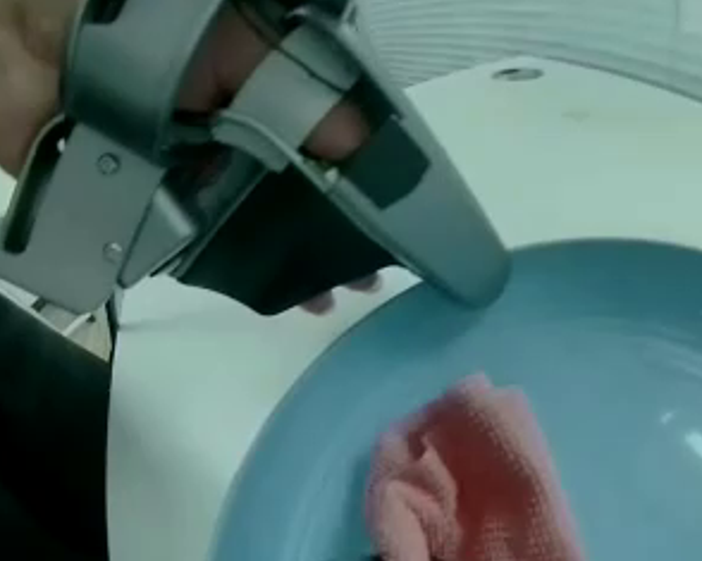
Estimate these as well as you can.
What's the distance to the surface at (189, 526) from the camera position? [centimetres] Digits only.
12.7
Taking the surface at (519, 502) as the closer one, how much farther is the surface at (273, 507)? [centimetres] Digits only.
2.0
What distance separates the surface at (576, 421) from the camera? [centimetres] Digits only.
10.3
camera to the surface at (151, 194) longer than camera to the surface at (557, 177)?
nope
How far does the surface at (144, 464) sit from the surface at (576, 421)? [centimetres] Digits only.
20.1
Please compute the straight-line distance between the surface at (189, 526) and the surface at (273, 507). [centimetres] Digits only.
6.0
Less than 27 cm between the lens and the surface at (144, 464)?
yep
